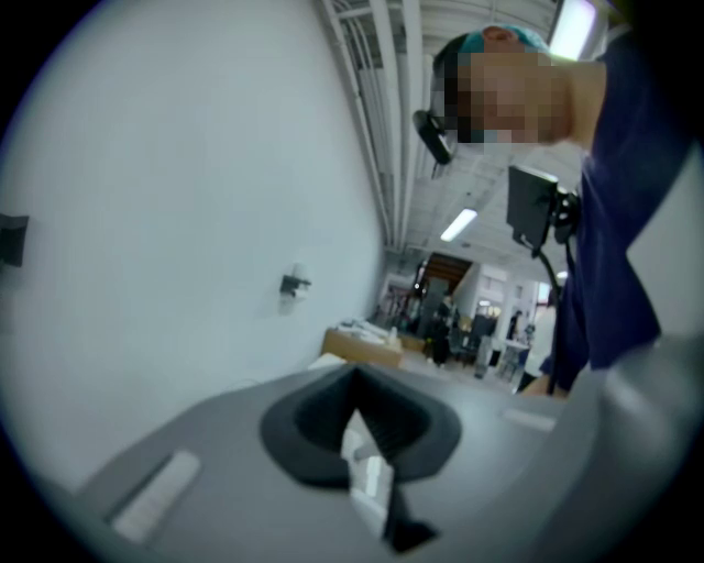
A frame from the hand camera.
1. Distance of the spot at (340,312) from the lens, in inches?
Close to 76.4in.
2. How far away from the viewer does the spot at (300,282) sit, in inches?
I'd say 34.7in.
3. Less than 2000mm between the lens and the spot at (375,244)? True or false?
False
